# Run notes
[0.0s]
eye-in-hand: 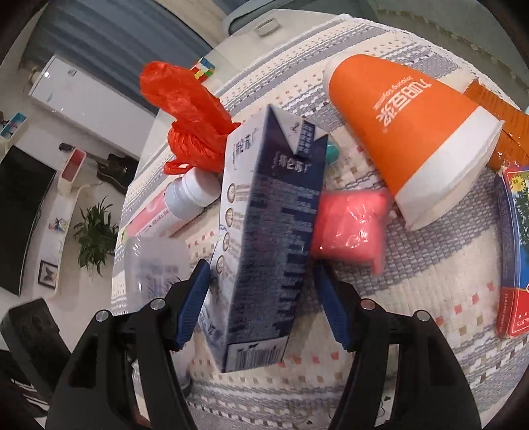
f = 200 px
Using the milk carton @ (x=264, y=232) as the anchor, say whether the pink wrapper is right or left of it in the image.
Right
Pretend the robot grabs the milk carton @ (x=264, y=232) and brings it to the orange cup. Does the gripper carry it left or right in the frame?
Right
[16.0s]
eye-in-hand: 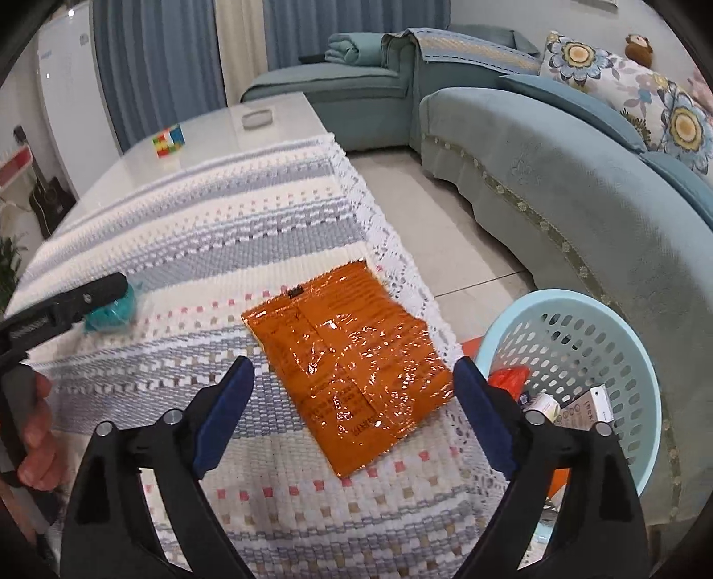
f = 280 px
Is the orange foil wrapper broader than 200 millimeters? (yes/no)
No
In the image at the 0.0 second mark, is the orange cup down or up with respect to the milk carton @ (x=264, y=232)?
Up
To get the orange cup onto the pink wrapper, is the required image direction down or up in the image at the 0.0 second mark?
Down
